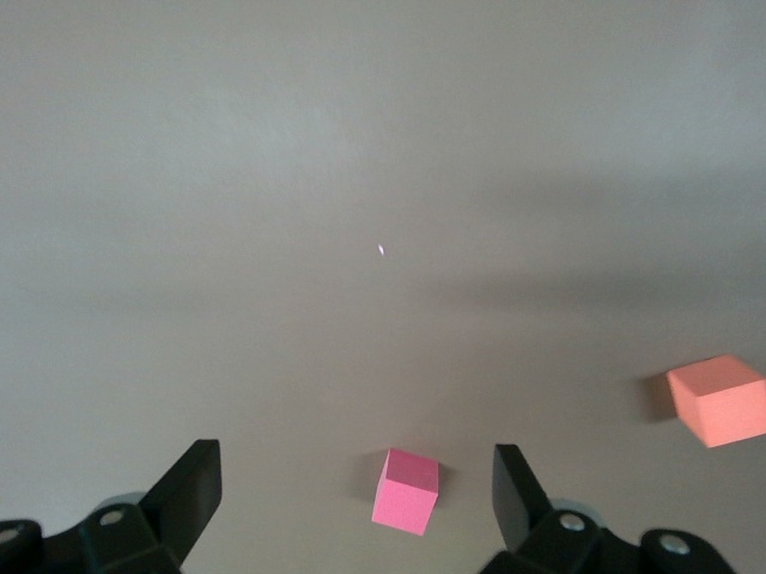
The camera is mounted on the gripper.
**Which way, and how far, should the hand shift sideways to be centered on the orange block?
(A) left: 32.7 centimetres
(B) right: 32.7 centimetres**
B

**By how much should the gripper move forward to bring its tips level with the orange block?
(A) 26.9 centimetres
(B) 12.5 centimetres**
A

